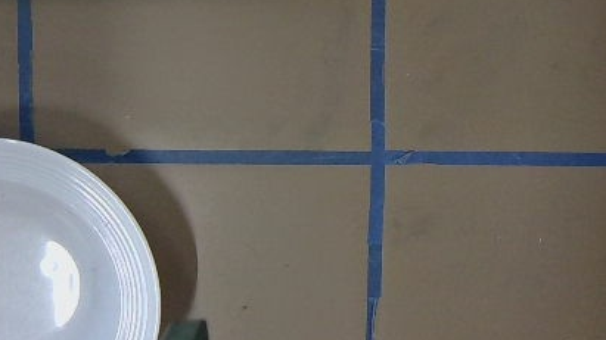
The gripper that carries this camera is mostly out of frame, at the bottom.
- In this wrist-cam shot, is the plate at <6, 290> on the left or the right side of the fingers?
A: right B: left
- B
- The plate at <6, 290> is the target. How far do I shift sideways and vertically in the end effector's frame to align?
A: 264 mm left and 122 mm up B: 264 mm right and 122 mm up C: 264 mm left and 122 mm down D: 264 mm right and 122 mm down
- C
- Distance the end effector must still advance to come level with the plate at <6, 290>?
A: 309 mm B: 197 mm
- A
